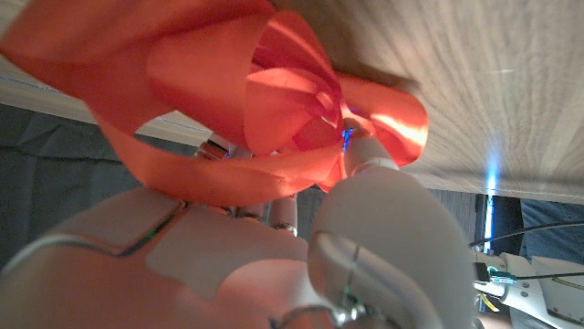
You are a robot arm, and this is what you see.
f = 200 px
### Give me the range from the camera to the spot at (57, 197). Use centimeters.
48.1 cm.

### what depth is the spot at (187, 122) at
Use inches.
11.1 in.

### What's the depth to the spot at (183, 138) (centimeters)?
44.2 cm.

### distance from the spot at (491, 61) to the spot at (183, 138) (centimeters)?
47.5 cm.

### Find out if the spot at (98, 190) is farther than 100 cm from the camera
Nope.

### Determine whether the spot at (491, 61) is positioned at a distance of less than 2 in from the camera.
Nope.

